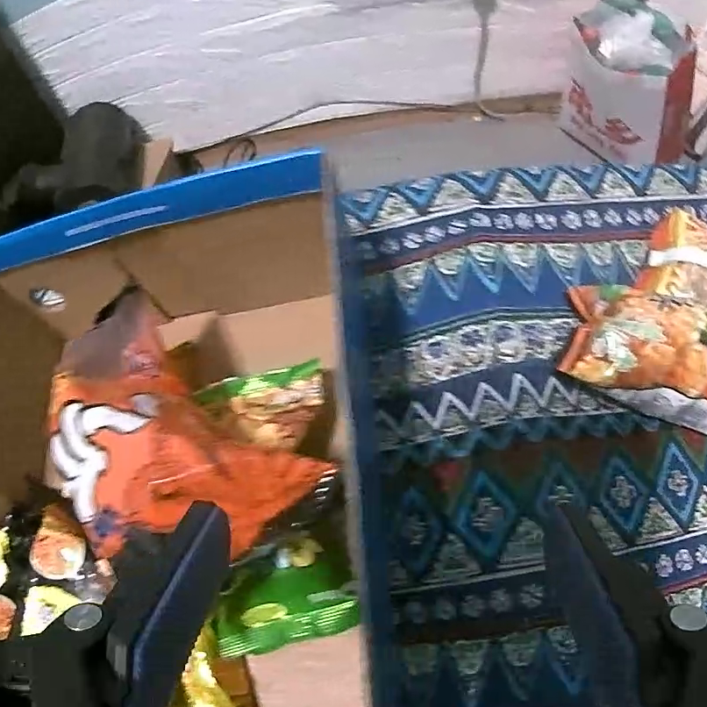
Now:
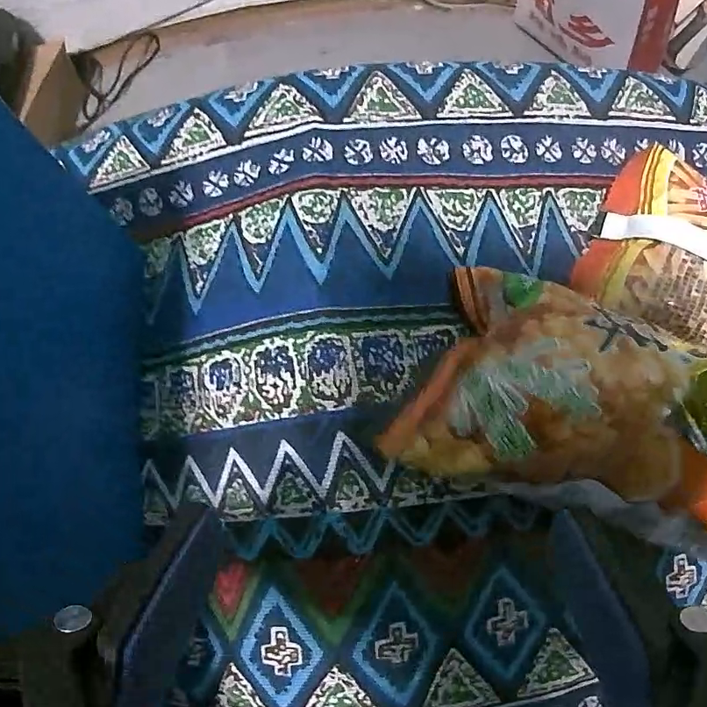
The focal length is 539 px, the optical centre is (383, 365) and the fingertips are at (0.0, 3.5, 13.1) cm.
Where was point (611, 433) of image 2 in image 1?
[671, 349]
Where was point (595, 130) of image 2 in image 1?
[639, 204]
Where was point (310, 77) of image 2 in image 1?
[465, 175]
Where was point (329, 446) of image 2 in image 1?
[511, 382]
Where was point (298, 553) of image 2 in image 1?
[498, 446]
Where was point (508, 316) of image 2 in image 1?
[606, 304]
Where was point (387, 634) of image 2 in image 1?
[555, 493]
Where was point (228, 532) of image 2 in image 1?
[447, 442]
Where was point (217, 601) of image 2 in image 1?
[438, 490]
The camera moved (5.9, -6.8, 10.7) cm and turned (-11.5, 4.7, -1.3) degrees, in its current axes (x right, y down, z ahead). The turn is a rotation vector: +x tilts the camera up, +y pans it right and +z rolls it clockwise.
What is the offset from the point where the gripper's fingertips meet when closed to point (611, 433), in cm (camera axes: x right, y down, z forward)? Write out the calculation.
In image 1: (671, 349)
Lens distortion: large, but it mostly cancels out here
Without the rotation = (671, 349) rotated by (11.5, -4.7, 1.3) degrees = (624, 247)
Disparity in y = 247 − 433 = -186 px
Pixels from centre = 247 − 365 = -118 px
Depth = (focal length × move down − pixels from centre × move ahead) ÷ disparity = (539 × (-6.8) − (-118) × 10.7) ÷ (-186) = (-3665.2 − (-1262.6)) ÷ (-186) = -2402.6 ÷ (-186) = 12.9 cm
Right of the camera ≈ 5.9 cm
Down from the camera ≈ 1.7 cm
From the fingertips = (right, down, depth) − fingertips = (5.9, 1.7, 12.9) − (0.0, 3.5, 13.1) = (5.9, -1.8, -0.2) cm
Between the fingers? no
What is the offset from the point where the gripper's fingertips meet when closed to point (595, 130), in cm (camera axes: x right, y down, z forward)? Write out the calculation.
In image 1: (639, 204)
Lens distortion: large, but it mostly cancels out here
Without the rotation = (639, 204) rotated by (11.5, -4.7, 1.3) degrees = (610, 91)
Disparity in y = 91 − 130 = -39 px
Pixels from centre = 91 − 365 = -274 px
Depth = (focal length × move down − pixels from centre × move ahead) ÷ disparity = (539 × (-6.8) − (-274) × 10.7) ÷ (-39) = (-3665.2 − (-2931.8)) ÷ (-39) = -733.4 ÷ (-39) = 18.8 cm
Right of the camera ≈ 8.4 cm
Down from the camera ≈ -9.4 cm
From the fingertips = (right, down, depth) − fingertips = (8.4, -9.4, 18.8) − (0.0, 3.5, 13.1) = (8.4, -12.9, 5.7) cm
Between the fingers? no
